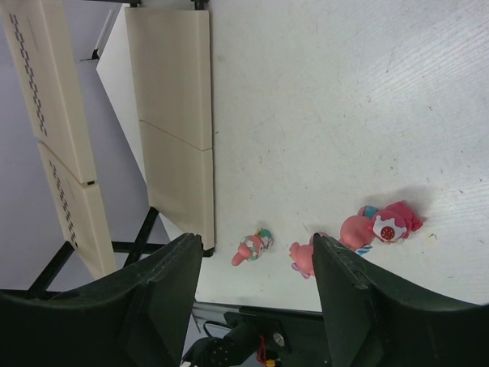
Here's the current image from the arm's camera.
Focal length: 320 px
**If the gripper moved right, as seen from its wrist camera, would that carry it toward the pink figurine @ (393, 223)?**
yes

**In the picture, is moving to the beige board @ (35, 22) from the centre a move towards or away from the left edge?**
towards

